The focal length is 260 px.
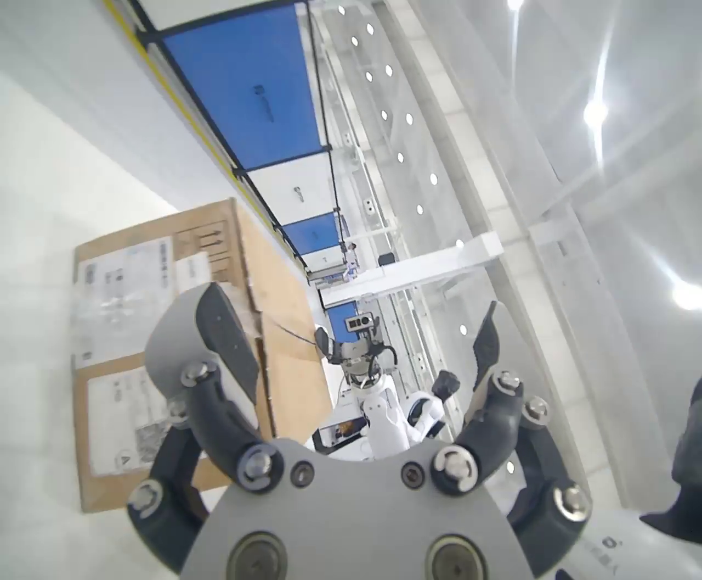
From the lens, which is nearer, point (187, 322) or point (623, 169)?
point (187, 322)

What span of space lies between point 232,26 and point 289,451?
253.9 cm

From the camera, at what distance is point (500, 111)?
469.1 centimetres

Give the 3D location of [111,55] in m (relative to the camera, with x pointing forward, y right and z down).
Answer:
(1.201, -1.289, -1.216)

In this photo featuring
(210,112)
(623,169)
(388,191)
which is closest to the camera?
(210,112)

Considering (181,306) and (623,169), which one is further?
(623,169)

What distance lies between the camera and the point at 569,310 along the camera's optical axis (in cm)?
436.4

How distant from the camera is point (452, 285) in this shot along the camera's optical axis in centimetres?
693.4

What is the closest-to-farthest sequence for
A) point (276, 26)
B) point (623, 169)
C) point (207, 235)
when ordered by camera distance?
1. point (207, 235)
2. point (276, 26)
3. point (623, 169)

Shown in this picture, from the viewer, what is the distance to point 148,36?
152.8 centimetres

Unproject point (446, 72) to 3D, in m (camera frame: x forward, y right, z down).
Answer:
(5.453, 1.886, -4.725)

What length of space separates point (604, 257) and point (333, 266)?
497.2 cm

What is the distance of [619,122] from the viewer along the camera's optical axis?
3.107 metres

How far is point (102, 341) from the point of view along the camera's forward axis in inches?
8.04

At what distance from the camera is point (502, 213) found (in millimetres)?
4949

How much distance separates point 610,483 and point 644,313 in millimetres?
2788

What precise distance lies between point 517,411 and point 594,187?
5.282 metres

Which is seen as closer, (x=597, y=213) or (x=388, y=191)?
(x=597, y=213)

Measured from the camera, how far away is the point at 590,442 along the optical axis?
12.855ft

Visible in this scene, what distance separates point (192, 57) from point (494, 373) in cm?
265.7

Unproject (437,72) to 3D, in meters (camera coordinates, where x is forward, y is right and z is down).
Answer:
(5.439, 1.689, -4.691)

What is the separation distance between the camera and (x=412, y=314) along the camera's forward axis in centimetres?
729.1

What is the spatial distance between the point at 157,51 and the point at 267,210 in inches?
84.38
